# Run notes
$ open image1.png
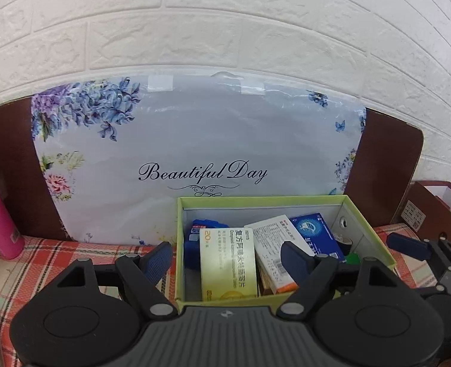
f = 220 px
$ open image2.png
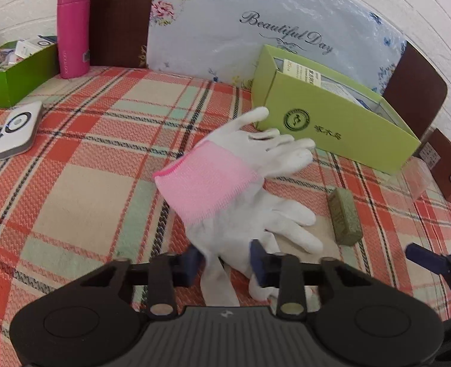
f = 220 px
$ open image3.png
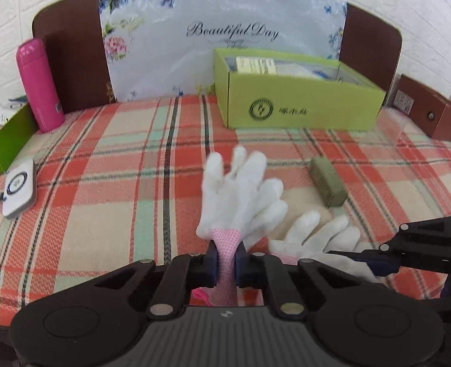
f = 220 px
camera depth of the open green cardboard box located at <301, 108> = 12in
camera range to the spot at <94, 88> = 14in
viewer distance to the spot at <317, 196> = 9in
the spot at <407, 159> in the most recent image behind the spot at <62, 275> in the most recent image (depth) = 6in
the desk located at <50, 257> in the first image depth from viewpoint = 11in
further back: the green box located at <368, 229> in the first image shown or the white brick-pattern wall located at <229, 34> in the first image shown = the green box
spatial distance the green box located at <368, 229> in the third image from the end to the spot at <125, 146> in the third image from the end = 14in
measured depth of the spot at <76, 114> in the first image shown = 9in
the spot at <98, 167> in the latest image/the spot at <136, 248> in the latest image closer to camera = the spot at <136, 248> in the latest image
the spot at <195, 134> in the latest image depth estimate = 12in
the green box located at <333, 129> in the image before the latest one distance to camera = 11in
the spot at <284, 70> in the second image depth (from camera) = 12in
